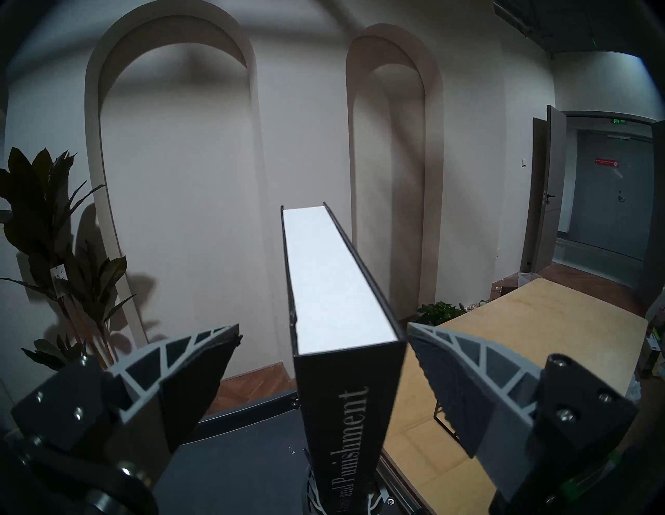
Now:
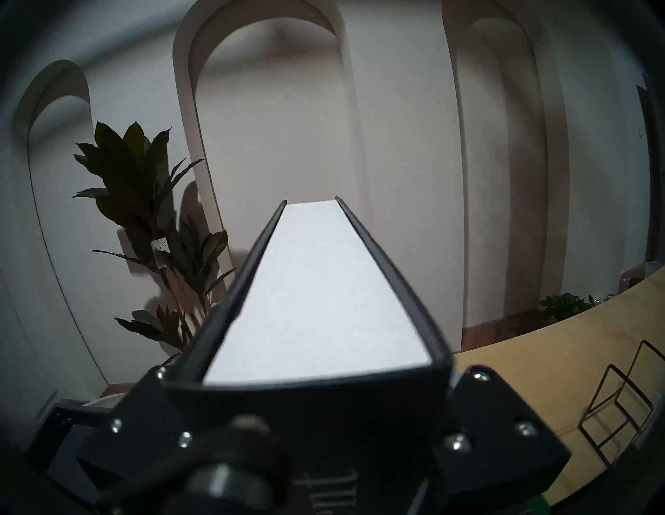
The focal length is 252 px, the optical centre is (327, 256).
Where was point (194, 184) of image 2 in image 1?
[93, 208]
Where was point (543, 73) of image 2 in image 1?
[429, 117]
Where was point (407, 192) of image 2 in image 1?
hidden
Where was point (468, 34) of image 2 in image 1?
[367, 79]
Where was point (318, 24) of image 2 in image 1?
[231, 55]
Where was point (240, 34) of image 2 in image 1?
[153, 55]
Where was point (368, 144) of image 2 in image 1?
[270, 177]
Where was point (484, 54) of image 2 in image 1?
[378, 99]
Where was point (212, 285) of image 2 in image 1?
[110, 312]
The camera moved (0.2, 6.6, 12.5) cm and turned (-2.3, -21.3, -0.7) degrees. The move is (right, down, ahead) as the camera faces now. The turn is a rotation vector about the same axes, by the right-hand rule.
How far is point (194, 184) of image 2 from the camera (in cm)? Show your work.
Same point in image 1: (93, 208)
Lens distortion: too large to triangulate
Depth by eye: about 113.1 cm
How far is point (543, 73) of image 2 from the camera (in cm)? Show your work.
Same point in image 1: (429, 117)
Lens distortion: too large to triangulate
Depth by eye: about 121.0 cm
